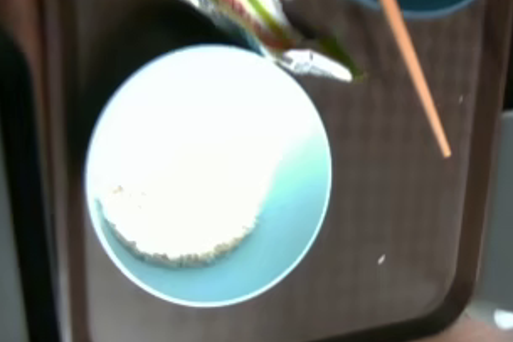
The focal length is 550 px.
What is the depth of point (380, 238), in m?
0.384
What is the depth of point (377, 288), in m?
0.392
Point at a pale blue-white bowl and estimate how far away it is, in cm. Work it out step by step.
Location: (211, 88)
Edge pixels: (207, 46), (207, 305)
Size in the image = 305 - 46 = 259 px
Physical size ≈ 12.5 cm
Depth = focal length × physical size / size in the image = 550 × 12.5 / 259 = 26.5 cm
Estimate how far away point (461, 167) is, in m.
0.416
